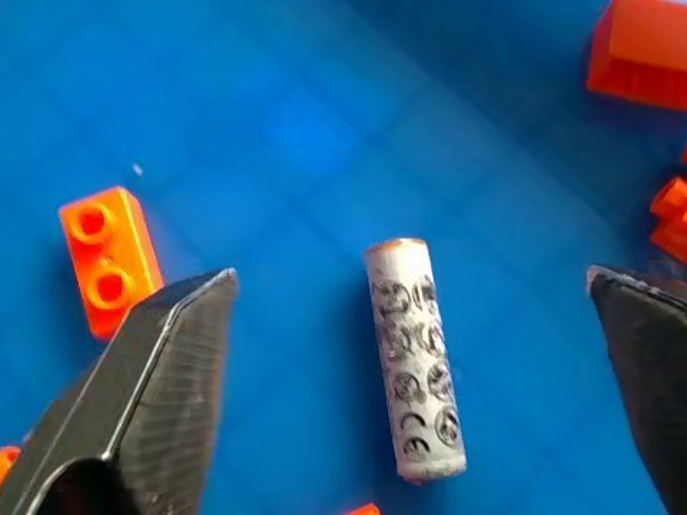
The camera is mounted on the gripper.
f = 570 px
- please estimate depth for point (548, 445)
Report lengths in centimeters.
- 11.2 cm
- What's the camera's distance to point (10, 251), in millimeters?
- 130 mm
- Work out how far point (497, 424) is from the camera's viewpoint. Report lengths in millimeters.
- 115 mm
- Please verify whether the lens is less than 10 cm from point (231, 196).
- No
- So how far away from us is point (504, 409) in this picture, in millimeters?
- 115 mm
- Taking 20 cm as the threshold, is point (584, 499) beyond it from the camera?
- No
